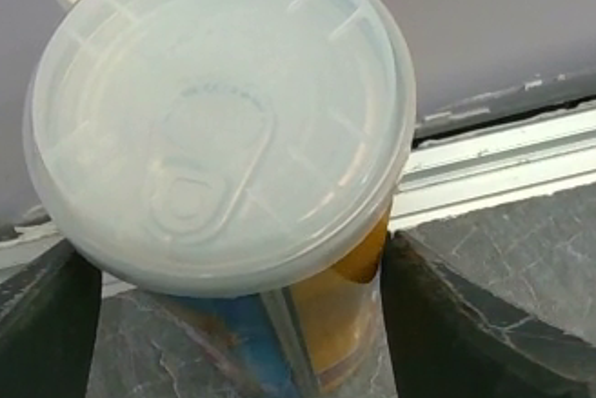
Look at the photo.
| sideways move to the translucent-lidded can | 0.3cm left |
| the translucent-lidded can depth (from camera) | 11.1cm |
